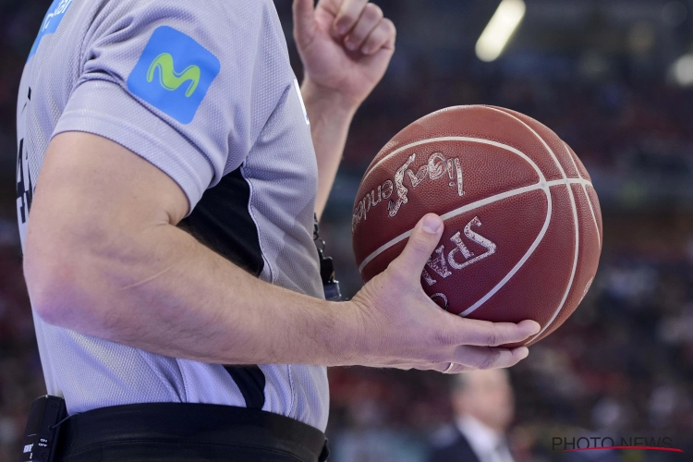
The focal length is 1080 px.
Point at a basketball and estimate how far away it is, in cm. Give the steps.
Location: (484, 214)
Opposite edges: (373, 159), (595, 270)
Size in pixels = √((595 - 373)² + (270 - 159)²) = 248 px
Actual size ≈ 24.0 cm
Distance = focal length × actual size / size in pixels = 1080 × 24.0 / 248 = 104.5 cm
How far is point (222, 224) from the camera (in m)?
0.95
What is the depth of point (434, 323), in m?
0.94
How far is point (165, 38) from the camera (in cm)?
85.7
